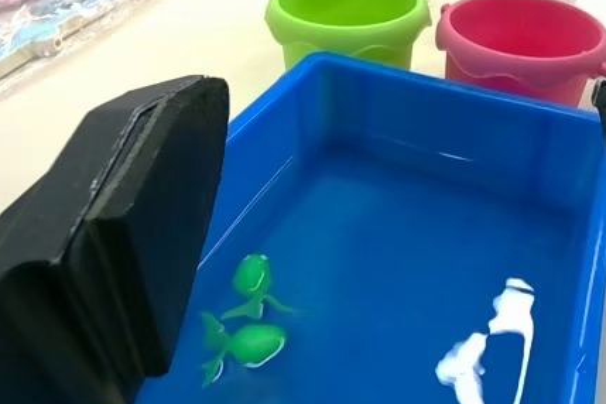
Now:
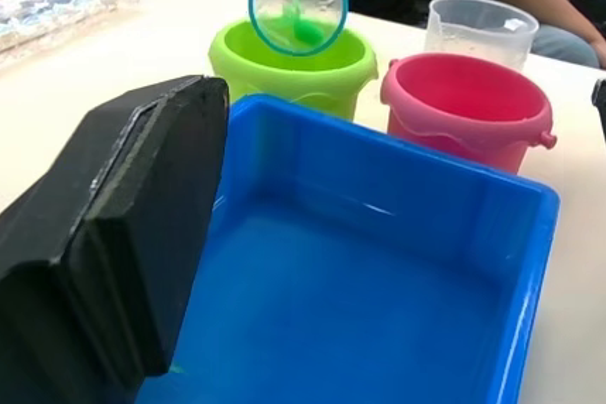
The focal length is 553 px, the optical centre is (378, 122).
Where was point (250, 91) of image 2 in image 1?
[310, 50]
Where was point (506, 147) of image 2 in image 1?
[566, 82]
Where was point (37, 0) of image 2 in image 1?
out of view
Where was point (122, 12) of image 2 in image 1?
out of view
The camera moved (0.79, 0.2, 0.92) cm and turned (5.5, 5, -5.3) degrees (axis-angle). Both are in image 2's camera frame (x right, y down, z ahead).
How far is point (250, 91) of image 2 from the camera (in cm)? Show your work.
In image 1: (310, 50)
Lens distortion: small
With the camera's turn undone = (310, 50) rotated by (-5.5, -5, 5.3) degrees = (266, 95)
Disparity in x = 266 − 250 = 16 px
Pixels from centre = 266 − 378 = -112 px
Depth = (focal length × move right − pixels from centre × move ahead) / disparity = (553 × 0.79 − (-112) × 0.92) / 16 = (436.87 − (-103.04)) / 16 = 539.91 / 16 = 33.7 cm
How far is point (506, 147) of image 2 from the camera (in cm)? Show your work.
In image 1: (566, 82)
Lens distortion: small
With the camera's turn undone = (566, 82) rotated by (-5.5, -5, 5.3) degrees = (514, 150)
Disparity in x = 514 − 506 = 8 px, too small to triangulate
Depth by eye ≈ 32.2 cm
